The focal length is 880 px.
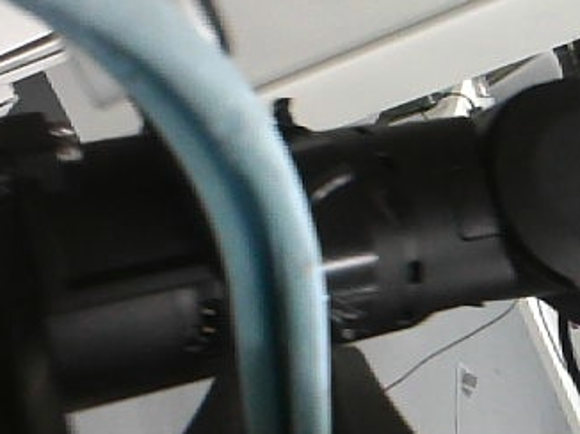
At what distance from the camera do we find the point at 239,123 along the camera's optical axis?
0.288 ft

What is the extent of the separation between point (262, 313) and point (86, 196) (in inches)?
4.77

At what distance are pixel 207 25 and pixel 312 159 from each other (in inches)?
1.81

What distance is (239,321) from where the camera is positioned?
95 mm

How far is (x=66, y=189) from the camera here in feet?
0.672

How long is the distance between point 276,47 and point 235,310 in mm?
1297

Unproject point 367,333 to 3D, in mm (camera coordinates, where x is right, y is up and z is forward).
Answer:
(20, -30, 228)

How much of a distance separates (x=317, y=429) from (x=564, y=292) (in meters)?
0.167

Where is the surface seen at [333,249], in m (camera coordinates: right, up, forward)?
(0.011, -0.008, 0.216)

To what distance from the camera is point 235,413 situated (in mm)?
96

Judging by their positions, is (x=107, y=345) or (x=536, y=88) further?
(x=536, y=88)

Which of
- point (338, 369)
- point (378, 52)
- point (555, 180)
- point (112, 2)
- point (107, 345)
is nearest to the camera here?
point (112, 2)

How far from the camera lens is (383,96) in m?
1.396

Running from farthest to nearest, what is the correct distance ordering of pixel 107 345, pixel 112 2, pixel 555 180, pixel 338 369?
pixel 555 180, pixel 107 345, pixel 338 369, pixel 112 2

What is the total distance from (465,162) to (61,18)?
168 millimetres

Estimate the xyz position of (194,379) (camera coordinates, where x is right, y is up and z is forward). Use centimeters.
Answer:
(-2.2, -3.8, 20.8)

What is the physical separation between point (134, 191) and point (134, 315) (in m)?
0.031

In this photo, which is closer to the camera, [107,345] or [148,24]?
[148,24]

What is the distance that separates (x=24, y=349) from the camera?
18.4cm

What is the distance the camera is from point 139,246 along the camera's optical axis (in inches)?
7.86

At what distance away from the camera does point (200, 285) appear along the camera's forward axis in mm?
199

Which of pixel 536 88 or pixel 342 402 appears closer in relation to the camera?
pixel 342 402

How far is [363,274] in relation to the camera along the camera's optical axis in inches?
8.62
